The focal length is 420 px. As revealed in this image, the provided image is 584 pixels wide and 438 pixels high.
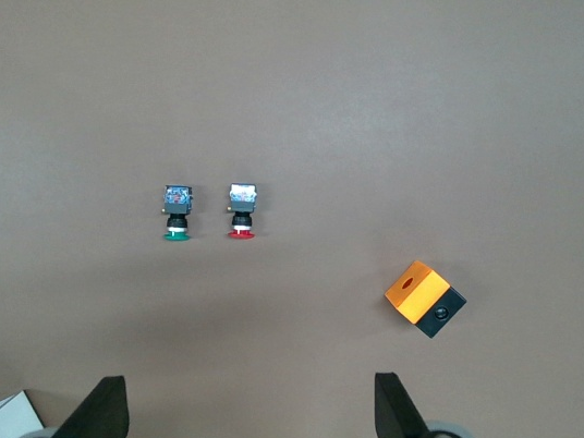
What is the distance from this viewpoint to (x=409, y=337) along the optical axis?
65.1 centimetres

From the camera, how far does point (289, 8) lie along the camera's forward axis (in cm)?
59.9

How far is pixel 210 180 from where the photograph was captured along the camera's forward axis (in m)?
0.625

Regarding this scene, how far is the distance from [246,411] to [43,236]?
1.374ft

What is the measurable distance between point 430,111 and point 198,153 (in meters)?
0.342

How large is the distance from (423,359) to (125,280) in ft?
1.562

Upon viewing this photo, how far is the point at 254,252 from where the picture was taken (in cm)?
63.6

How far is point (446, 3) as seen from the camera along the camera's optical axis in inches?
23.62

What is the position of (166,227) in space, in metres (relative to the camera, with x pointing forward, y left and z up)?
(0.631, 0.190, -0.013)

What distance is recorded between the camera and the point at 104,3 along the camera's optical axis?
59.7 cm

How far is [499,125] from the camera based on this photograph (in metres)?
0.618

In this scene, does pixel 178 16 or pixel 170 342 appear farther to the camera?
pixel 170 342

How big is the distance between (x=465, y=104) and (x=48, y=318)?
710 mm

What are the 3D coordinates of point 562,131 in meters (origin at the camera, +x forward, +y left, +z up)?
(0.619, -0.391, 0.127)

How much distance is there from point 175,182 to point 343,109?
26.8cm

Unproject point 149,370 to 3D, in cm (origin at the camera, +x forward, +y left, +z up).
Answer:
(65.4, 22.6, -24.1)

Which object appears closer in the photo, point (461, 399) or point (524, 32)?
point (524, 32)

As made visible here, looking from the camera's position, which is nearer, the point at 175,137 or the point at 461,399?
the point at 175,137

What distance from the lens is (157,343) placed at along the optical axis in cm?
64.9

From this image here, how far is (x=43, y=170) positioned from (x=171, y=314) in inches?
11.46

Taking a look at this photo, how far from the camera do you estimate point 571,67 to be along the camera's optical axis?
610mm
